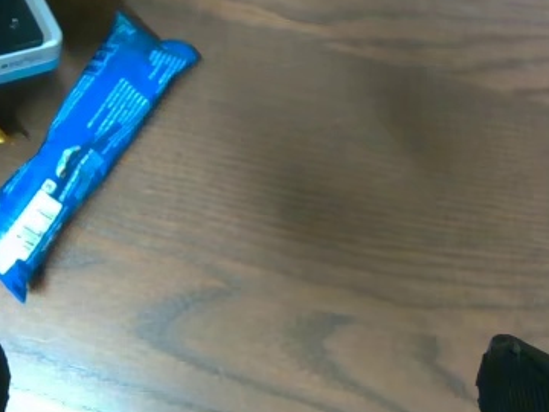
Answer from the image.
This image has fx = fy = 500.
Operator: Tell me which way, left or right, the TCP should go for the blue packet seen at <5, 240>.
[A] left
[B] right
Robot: A
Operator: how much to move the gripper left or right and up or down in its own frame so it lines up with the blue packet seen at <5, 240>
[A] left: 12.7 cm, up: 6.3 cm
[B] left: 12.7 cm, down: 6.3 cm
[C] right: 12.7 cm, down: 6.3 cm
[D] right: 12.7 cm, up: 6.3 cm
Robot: B
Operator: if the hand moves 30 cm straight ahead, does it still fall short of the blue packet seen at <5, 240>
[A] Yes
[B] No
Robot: B
